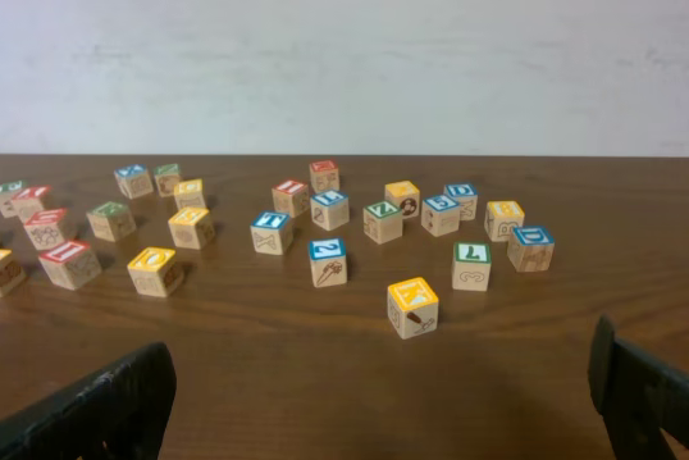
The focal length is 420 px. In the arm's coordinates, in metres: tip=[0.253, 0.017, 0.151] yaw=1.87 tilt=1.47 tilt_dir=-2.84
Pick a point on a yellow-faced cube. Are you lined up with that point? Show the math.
Yellow-faced cube: at (155, 271)
Where the gripper would land if it went straight down: below the image
Error right in the image: about -0.190 m
Error up in the image: about 0.209 m
Image right, in the arm's axes = (cos(yaw), sin(yaw)) = (cos(1.87), sin(1.87)) = (-0.295, 0.956)
Image up, in the arm's axes = (-sin(yaw), cos(yaw)) = (-0.956, -0.295)
Move = error right * image right + error up * image up = -0.190 * (-0.295, 0.956) + 0.209 * (-0.956, -0.295) = (-0.144, -0.243) m
Target = tip + move = (0.253, 0.017) + (-0.144, -0.243) = (0.109, -0.226) m
Length of the move = sqrt((-0.144)^2 + (-0.243)^2) = 0.282 m
Lined up (within 0.02 m)? 0.282 >= 0.02, so no
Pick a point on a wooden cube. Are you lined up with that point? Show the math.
Wooden cube: at (411, 296)
Where the gripper would land if it went straight down: below the image
Error right in the image: about 0.018 m
Error up in the image: about 0.177 m
Image right, in the arm's axes = (cos(yaw), sin(yaw)) = (cos(1.87), sin(1.87)) = (-0.295, 0.956)
Image up, in the arm's axes = (-sin(yaw), cos(yaw)) = (-0.956, -0.295)
Move = error right * image right + error up * image up = 0.018 * (-0.295, 0.956) + 0.177 * (-0.956, -0.295) = (-0.175, -0.035) m
Target = tip + move = (0.253, 0.017) + (-0.175, -0.035) = (0.078, -0.018) m
Length of the move = sqrt((-0.175)^2 + (-0.035)^2) = 0.178 m
Lined up (within 0.02 m)? 0.178 >= 0.02, so no
